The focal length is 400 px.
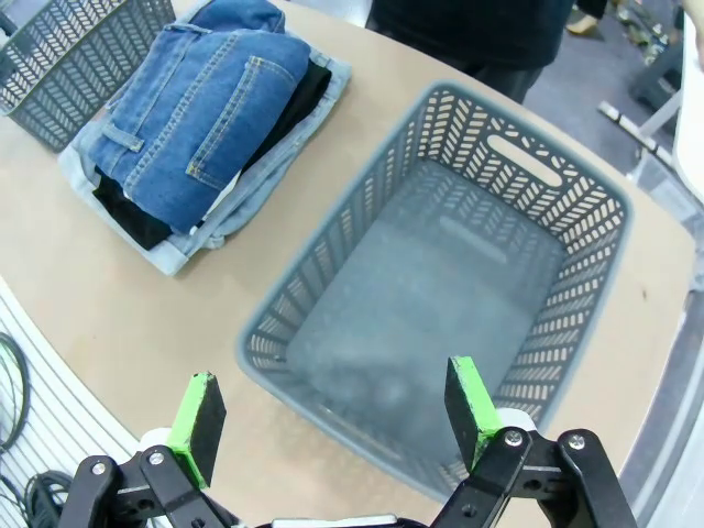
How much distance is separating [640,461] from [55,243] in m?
1.85

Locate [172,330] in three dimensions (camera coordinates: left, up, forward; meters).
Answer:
(0.191, -0.061, 0.395)

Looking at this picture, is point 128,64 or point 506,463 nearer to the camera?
point 506,463

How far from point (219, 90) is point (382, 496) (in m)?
0.42

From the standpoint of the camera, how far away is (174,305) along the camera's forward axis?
1.319ft

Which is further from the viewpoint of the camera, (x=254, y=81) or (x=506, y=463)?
(x=254, y=81)

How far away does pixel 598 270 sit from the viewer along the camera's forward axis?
304 mm

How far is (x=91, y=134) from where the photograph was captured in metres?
0.41

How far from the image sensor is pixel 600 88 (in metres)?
1.59

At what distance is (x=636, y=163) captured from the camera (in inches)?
57.87

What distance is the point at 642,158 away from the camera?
1.31 meters

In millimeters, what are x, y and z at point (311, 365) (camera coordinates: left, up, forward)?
(39, -90, 382)

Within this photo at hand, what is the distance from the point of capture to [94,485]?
0.235 feet

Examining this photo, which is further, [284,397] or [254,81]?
[254,81]

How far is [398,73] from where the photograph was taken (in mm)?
481

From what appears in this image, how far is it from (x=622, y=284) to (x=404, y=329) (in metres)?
0.28

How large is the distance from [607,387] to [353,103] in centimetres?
45.6
